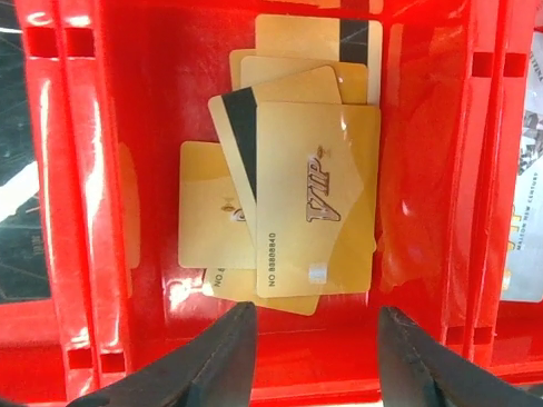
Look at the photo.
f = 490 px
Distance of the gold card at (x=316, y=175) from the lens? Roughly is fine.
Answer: ~21cm
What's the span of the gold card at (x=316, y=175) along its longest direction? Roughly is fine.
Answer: ~9cm
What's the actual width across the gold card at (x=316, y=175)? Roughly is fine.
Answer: ~5cm
